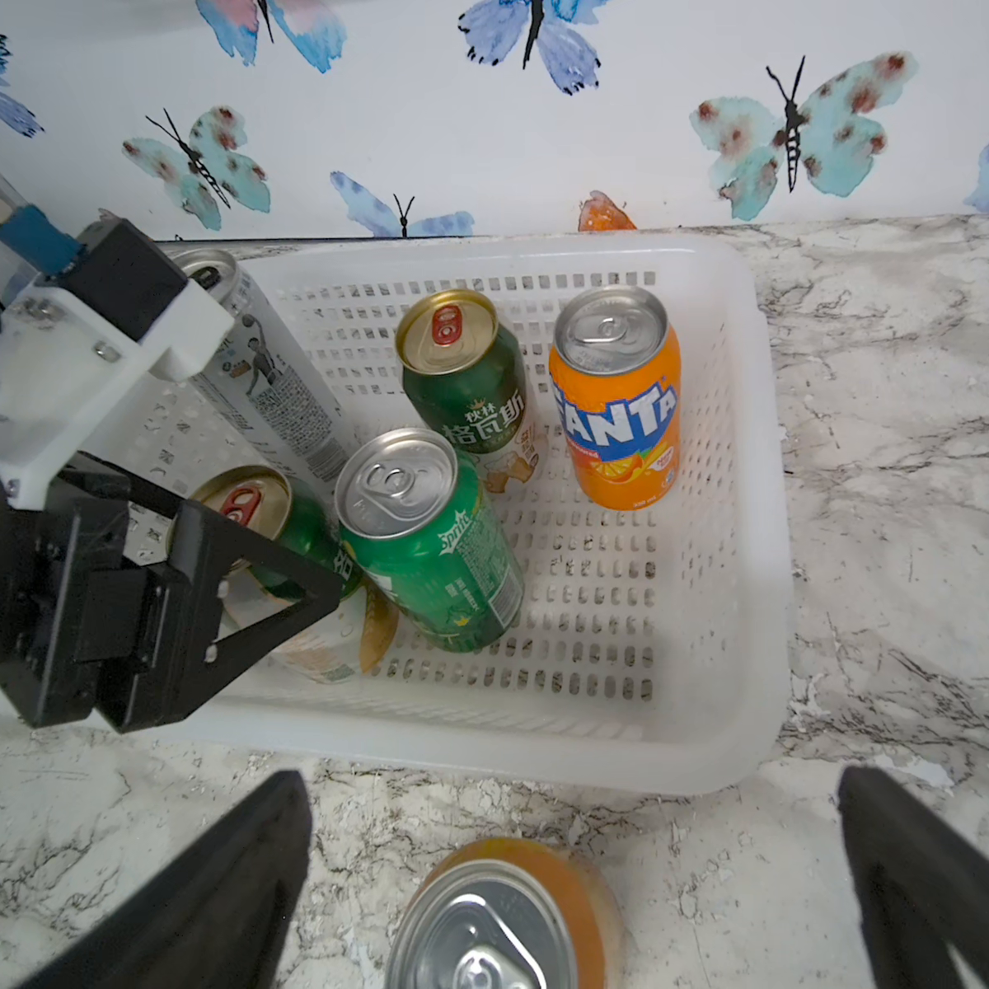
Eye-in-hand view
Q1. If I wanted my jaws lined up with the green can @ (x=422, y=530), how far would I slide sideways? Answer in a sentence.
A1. The arm's lateral step to align the jaws with the green can @ (x=422, y=530) is 5.6 cm to the left.

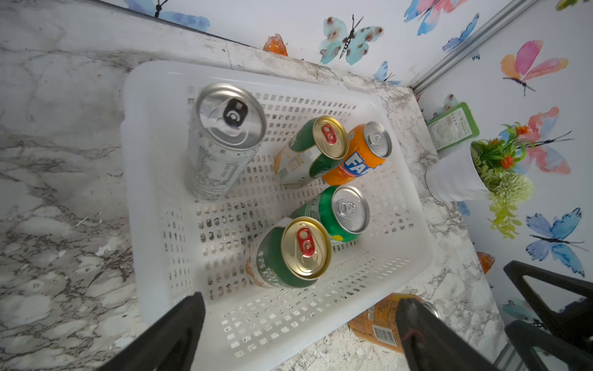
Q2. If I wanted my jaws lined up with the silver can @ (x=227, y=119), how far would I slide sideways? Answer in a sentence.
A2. The arm's lateral step to align the jaws with the silver can @ (x=227, y=119) is 5.4 cm to the left.

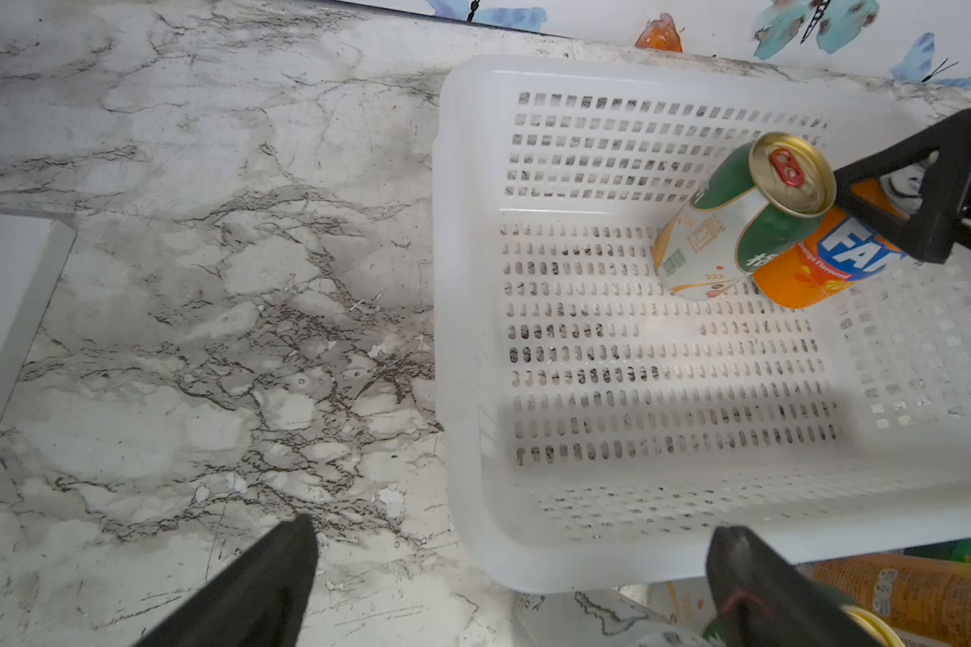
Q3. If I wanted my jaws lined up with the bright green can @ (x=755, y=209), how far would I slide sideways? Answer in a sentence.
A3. The arm's lateral step to align the jaws with the bright green can @ (x=755, y=209) is 13.7 cm to the right.

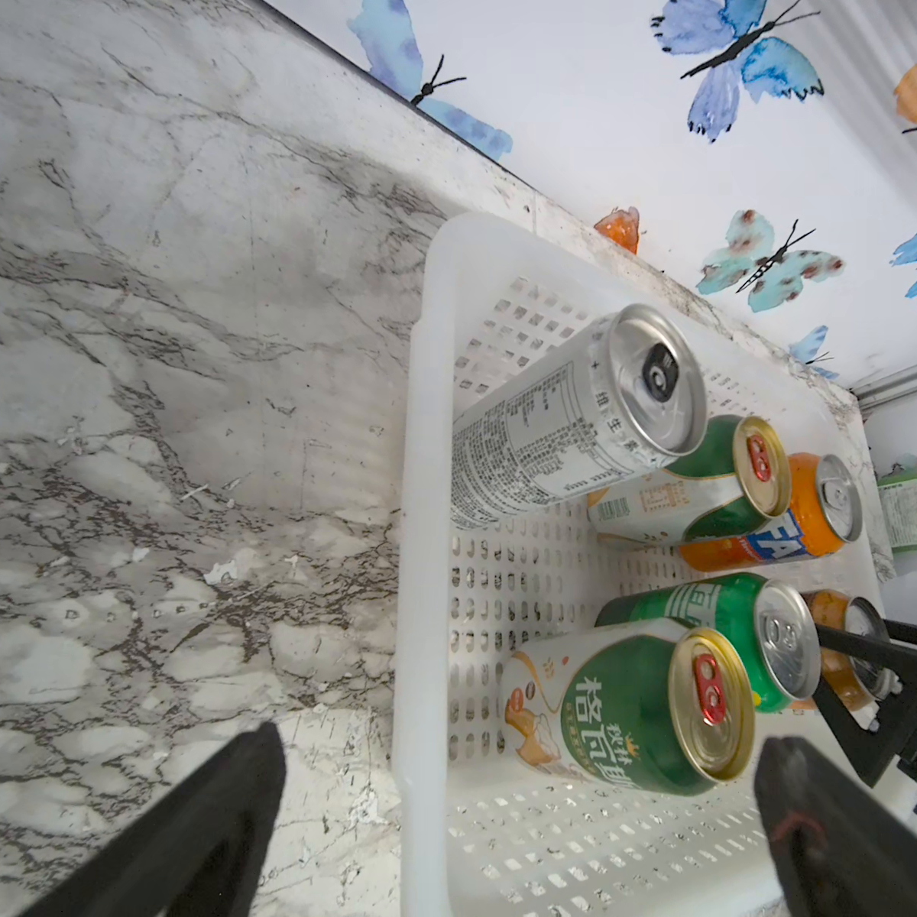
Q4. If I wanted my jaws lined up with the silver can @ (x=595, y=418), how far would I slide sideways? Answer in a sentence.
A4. The arm's lateral step to align the jaws with the silver can @ (x=595, y=418) is 2.6 cm to the right.

